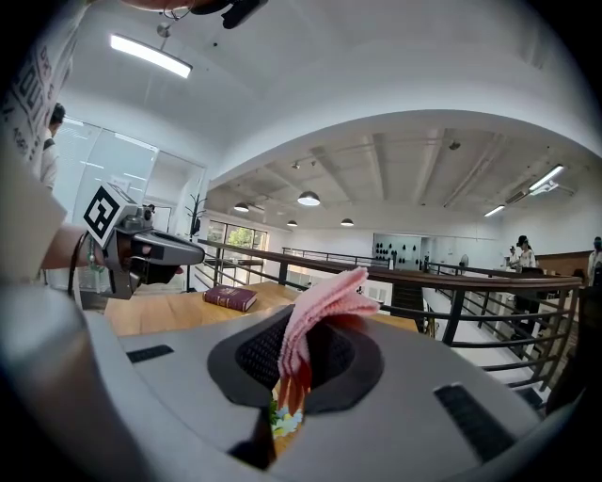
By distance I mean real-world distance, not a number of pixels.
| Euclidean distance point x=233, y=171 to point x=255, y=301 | 7 feet |
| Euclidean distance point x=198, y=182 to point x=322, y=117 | 8 feet |
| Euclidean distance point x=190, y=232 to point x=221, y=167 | 4 feet |
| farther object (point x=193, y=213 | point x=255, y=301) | point x=193, y=213 |
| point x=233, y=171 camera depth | 7 feet |
